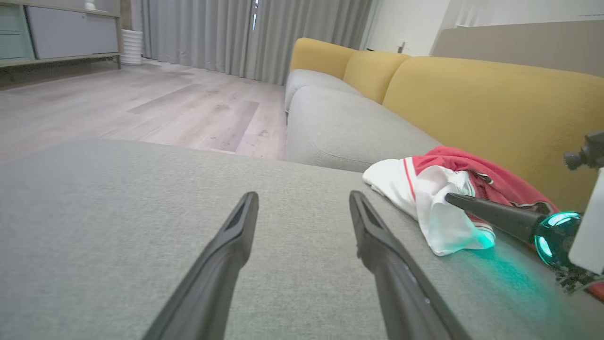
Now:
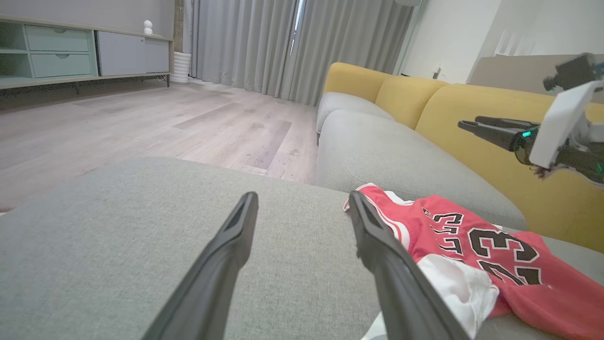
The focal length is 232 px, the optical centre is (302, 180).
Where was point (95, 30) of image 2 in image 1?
[24, 5]
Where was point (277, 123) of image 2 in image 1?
[243, 104]
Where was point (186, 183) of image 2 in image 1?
[128, 163]
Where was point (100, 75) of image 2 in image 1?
[37, 58]
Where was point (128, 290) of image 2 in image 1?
[46, 285]
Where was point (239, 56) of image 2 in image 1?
[197, 33]
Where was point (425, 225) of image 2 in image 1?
moved
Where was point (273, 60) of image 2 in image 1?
[235, 37]
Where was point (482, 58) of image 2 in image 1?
[444, 30]
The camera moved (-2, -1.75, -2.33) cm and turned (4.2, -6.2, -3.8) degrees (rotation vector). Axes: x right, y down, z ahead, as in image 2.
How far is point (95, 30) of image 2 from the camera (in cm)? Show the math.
Same point in image 1: (24, 5)
Lens distortion: too large to triangulate
Estimated depth: about 152.2 cm
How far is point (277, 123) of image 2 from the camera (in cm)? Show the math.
Same point in image 1: (243, 104)
Lens distortion: small
Corrected for the turn = (243, 104) rotated by (-4.2, 6.2, 3.8) degrees = (274, 121)
Parallax in x = 274 - 277 = -3 px, too small to triangulate
Estimated depth: about 217.2 cm
